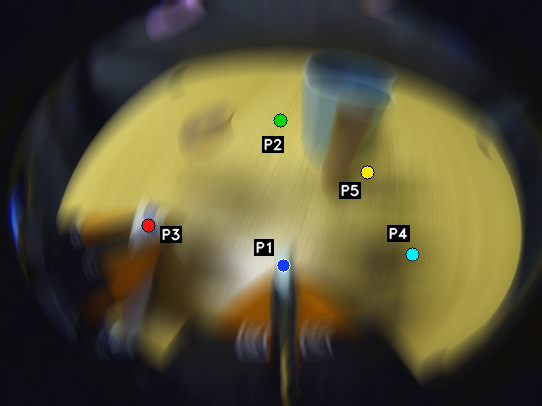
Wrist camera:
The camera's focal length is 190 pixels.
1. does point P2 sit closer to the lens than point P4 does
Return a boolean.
False
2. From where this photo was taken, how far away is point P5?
Approximately 6.7 inches.
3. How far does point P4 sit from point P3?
Approximately 10.2 inches.
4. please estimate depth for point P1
Approximately 5.5 inches.
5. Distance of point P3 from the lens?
Approximately 5.6 inches.
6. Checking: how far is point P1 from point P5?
Approximately 5.4 inches.
